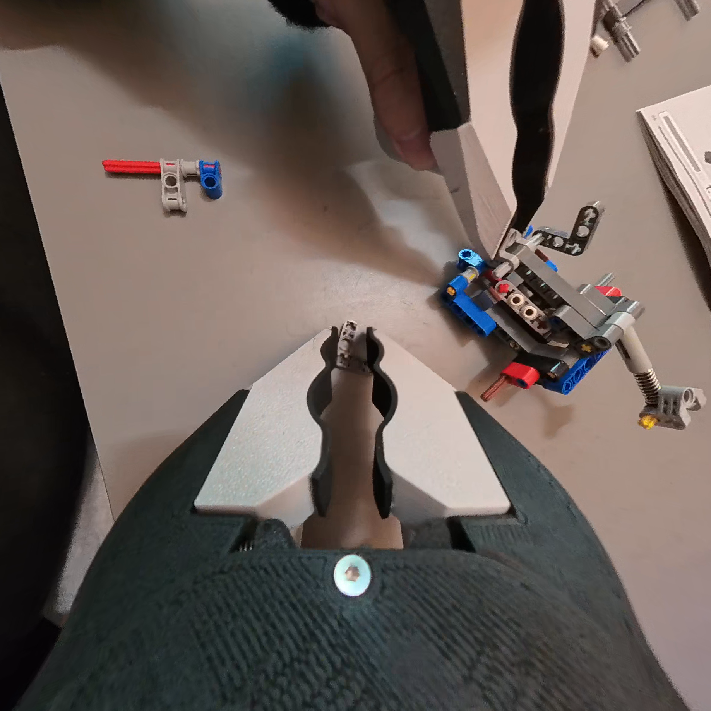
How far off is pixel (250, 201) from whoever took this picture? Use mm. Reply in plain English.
Pixel (250, 201) is at a depth of 152 mm.
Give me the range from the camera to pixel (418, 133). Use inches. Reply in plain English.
Pixel (418, 133) lies at roughly 4.3 in from the camera.
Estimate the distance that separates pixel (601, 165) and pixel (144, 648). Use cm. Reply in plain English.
Measured point to point, pixel (601, 165) and pixel (144, 648) are 27.7 cm apart.
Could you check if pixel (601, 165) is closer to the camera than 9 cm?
No
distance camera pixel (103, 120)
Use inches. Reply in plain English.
The distance between the lens and pixel (103, 120) is 5.5 in.
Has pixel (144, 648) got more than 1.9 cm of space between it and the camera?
Yes
